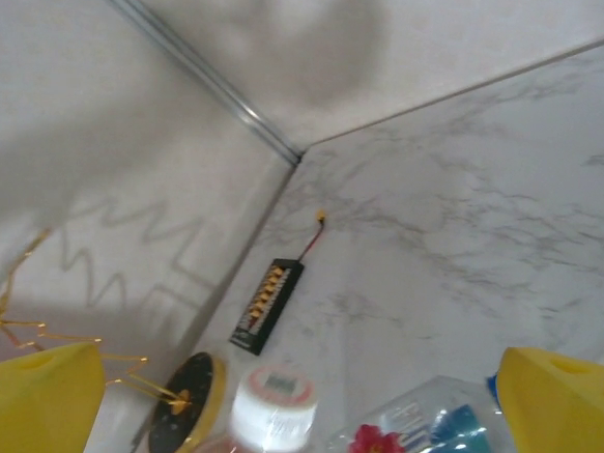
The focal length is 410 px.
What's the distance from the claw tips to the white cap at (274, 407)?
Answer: around 5.5 cm
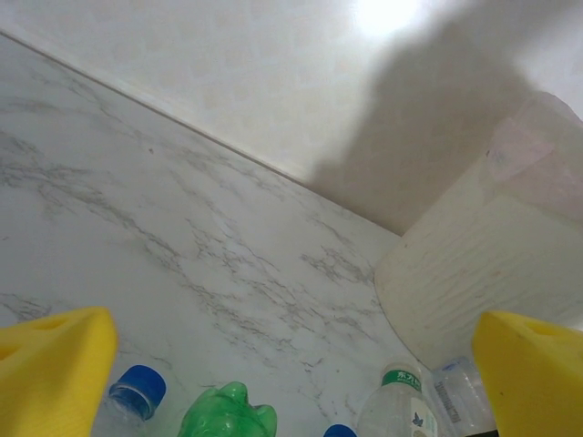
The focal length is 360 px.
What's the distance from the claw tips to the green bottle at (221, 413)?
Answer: around 16.6 cm
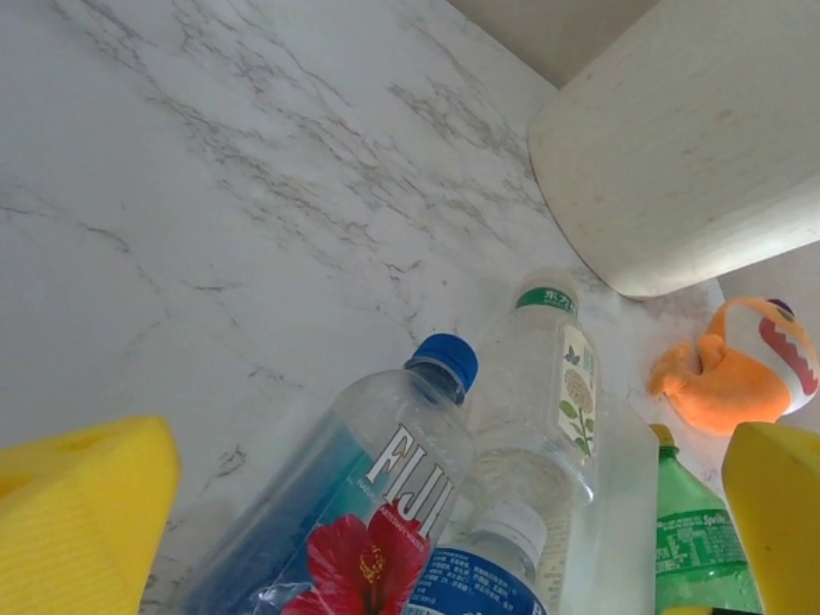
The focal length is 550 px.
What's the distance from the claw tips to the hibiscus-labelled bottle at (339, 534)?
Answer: around 8.9 cm
